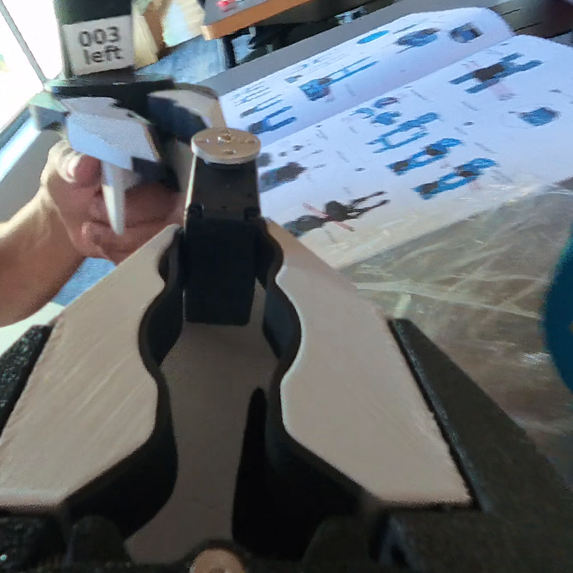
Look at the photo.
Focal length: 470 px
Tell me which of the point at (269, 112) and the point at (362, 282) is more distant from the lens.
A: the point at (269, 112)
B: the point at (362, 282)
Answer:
A
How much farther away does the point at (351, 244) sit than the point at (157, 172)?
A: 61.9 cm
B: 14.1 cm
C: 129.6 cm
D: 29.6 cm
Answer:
B
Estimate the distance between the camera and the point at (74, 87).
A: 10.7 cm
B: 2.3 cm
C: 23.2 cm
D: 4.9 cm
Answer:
C
